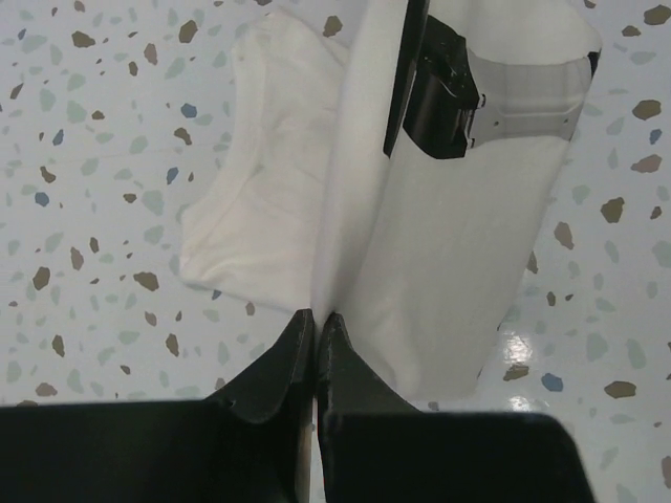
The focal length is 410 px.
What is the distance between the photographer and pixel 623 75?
298 mm

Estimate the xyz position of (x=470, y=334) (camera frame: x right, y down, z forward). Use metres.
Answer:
(0.094, 0.059, 0.299)

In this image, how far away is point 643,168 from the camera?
0.959 feet

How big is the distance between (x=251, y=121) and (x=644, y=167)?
30.2cm

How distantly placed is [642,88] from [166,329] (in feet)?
1.350

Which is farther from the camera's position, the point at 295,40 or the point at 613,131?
the point at 295,40

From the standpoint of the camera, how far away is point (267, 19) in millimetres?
341

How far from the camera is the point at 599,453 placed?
28.5 cm

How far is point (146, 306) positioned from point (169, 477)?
1.140 feet

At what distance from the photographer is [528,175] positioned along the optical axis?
291mm

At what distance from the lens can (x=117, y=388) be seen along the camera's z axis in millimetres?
341

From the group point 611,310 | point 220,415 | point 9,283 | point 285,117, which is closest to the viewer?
point 220,415

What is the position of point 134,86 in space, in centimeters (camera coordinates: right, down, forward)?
(-18.2, -14.8, 35.6)

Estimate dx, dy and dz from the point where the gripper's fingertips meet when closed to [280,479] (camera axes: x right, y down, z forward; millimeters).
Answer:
(-1, 8, -90)

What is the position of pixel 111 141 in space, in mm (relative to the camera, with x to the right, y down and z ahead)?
(-203, -99, 355)

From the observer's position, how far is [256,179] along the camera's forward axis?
1.096 feet

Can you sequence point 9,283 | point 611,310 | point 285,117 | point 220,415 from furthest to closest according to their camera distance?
1. point 9,283
2. point 285,117
3. point 611,310
4. point 220,415

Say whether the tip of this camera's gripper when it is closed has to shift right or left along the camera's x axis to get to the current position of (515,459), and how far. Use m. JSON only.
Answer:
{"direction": "right", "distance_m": 0.021}

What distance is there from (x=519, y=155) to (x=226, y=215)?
228mm

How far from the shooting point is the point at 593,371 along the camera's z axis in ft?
0.948

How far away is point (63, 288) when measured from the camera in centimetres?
35.4

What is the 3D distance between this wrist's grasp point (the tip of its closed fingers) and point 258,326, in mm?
190

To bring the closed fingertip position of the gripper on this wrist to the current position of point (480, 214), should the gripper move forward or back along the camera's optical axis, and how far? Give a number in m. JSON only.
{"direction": "forward", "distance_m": 0.141}

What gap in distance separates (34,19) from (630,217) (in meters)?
0.534

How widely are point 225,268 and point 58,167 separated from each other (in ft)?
0.607

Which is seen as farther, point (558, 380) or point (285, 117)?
point (285, 117)

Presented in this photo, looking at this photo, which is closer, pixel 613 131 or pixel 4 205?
pixel 613 131
